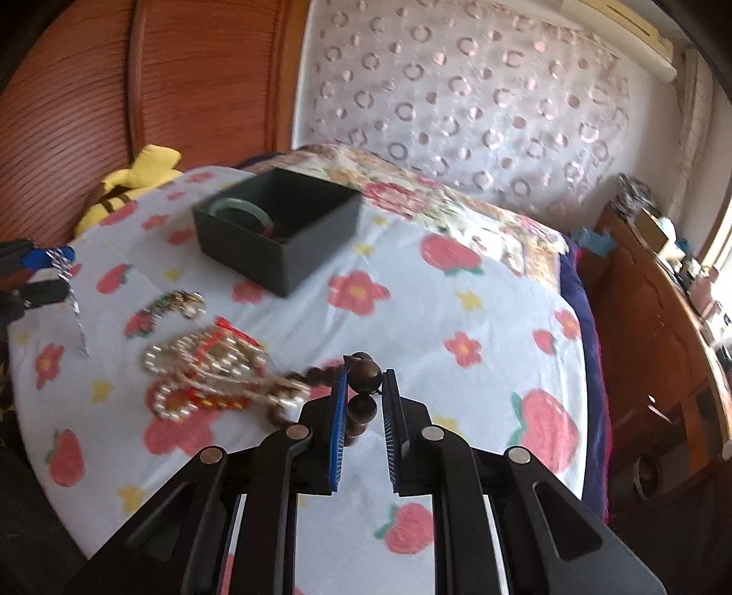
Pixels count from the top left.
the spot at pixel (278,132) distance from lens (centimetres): 118.9
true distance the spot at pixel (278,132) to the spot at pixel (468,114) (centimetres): 123.4
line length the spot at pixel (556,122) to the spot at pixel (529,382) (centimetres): 195.8
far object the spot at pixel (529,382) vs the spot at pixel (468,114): spot at pixel (468,114)
